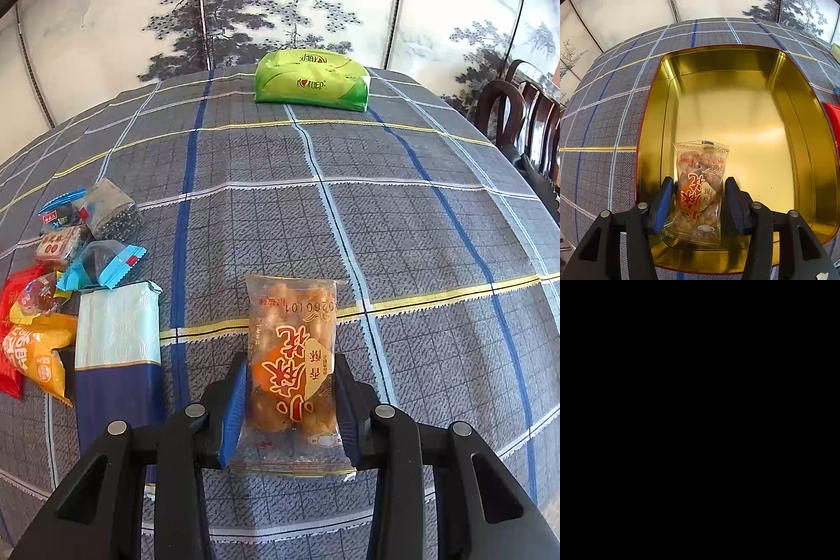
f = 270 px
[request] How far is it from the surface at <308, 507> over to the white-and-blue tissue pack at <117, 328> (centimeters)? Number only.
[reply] 13.1
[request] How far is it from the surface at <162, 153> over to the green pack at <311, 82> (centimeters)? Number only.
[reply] 17.9
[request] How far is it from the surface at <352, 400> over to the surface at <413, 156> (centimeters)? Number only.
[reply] 23.7
